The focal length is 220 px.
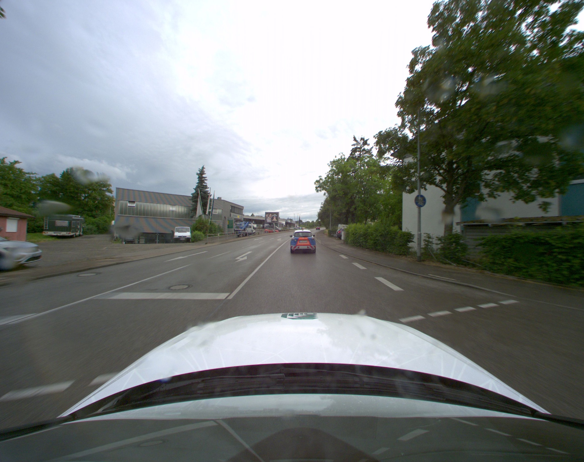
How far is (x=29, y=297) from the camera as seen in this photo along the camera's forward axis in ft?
16.8

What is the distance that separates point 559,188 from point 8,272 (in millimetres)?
20465

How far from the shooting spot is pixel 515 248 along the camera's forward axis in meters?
7.12

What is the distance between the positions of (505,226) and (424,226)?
6997 mm

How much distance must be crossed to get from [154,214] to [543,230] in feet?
147

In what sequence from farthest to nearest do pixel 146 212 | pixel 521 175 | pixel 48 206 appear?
1. pixel 48 206
2. pixel 146 212
3. pixel 521 175

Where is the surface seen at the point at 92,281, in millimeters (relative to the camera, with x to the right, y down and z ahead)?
(-6229, 1567, 6687)

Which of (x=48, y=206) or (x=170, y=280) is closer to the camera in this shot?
(x=170, y=280)

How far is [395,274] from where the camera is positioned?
24.3 ft

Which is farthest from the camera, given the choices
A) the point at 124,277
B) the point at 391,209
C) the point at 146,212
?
the point at 146,212

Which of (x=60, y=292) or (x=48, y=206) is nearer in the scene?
(x=60, y=292)

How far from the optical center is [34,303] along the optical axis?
4.63m

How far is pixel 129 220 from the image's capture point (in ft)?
117

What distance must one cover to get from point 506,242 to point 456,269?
1705mm

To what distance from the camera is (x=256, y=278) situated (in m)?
7.12

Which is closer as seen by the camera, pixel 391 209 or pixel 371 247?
pixel 371 247

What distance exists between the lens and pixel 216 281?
6648 millimetres

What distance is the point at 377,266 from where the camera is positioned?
8978mm

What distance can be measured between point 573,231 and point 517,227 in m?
2.67

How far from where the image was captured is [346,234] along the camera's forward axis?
2163cm

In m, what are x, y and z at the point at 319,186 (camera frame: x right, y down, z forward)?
(4.28, -7.79, 39.77)

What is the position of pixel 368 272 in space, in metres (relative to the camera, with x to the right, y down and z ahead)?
(2.56, 1.49, 7.72)

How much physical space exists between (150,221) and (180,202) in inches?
223
